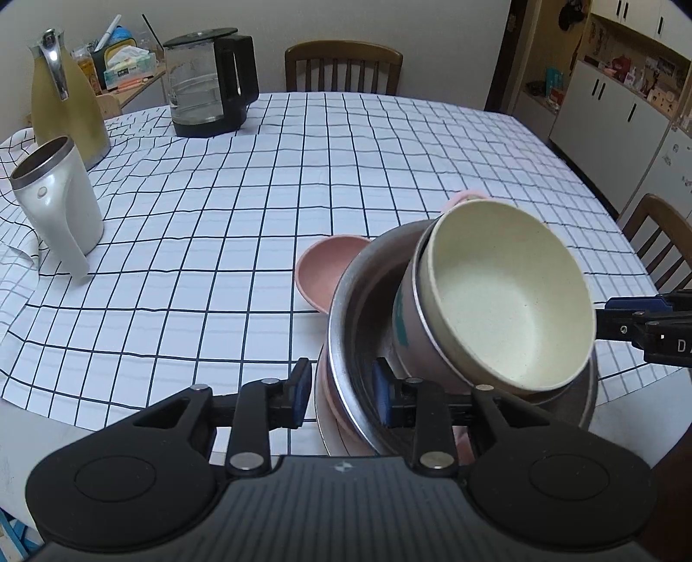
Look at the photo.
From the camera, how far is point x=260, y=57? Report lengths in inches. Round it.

Maybe 39 inches.

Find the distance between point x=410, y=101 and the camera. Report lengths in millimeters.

It's about 610 millimeters away.

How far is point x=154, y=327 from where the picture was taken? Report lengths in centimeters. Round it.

The depth is 25 centimeters.

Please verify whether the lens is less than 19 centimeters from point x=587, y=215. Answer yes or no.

no

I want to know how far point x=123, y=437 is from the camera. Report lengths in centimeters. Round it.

I'd say 6 centimeters.

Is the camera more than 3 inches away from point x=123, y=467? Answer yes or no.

no

